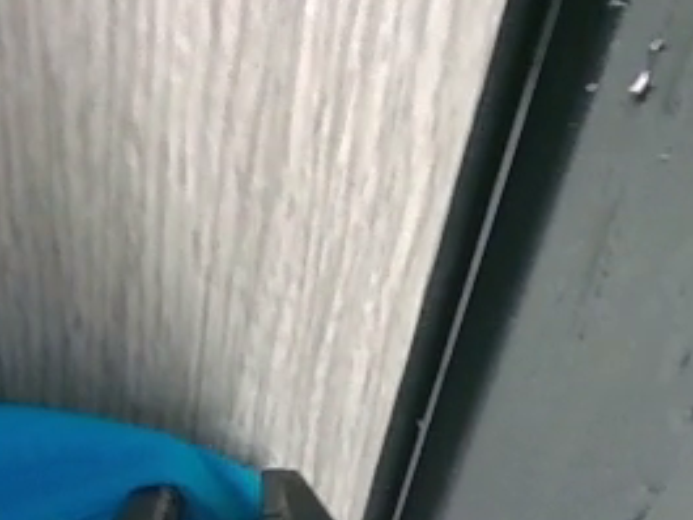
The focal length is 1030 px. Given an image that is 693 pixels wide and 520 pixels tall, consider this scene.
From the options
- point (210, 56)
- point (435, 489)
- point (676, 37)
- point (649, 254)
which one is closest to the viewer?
point (210, 56)

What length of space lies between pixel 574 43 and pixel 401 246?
38 millimetres

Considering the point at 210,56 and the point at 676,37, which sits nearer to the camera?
the point at 210,56

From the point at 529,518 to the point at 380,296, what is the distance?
96 millimetres

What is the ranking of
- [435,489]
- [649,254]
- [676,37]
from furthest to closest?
[435,489] → [649,254] → [676,37]

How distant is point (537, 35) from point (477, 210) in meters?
0.029

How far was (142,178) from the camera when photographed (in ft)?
0.422

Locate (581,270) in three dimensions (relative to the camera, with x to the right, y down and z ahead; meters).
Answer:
(0.040, 0.002, 0.182)

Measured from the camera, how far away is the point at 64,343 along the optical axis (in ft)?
0.457

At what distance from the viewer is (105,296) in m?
0.138

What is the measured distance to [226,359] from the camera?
157mm

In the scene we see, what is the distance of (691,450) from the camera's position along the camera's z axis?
0.800 ft

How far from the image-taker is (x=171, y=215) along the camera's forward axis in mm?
134

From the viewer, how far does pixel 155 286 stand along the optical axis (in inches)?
5.53

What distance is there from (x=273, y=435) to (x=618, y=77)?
0.079 metres

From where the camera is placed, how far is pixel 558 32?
0.149m

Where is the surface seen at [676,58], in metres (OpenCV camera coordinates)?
(0.048, -0.029, 0.158)

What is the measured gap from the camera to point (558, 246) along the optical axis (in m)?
0.175

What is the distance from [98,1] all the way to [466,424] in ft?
0.387

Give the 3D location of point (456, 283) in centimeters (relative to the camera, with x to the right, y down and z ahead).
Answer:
(1.8, 0.4, 17.4)

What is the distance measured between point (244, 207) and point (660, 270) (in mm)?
88

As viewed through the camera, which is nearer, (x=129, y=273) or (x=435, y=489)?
(x=129, y=273)

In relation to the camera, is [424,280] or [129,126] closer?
[129,126]
